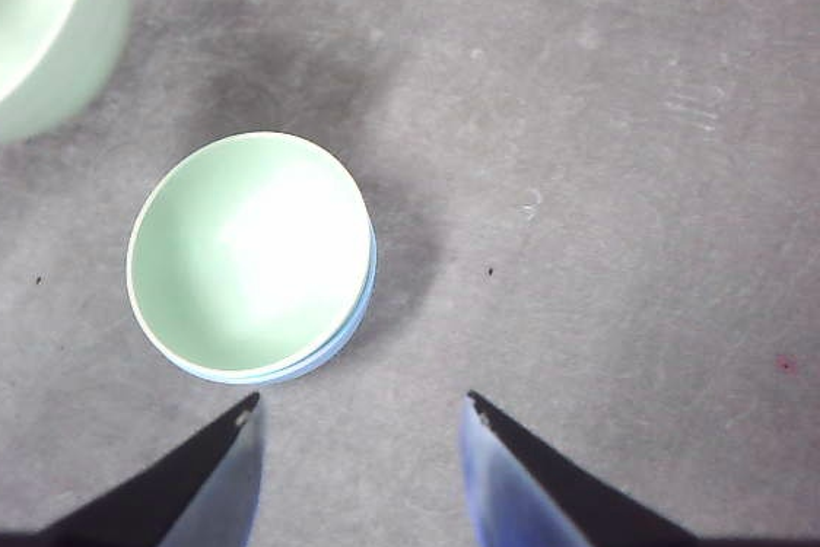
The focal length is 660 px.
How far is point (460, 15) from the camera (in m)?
0.479
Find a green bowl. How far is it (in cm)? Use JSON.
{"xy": [251, 244], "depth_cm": 40.3}
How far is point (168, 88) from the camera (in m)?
0.497
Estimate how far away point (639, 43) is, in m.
0.441
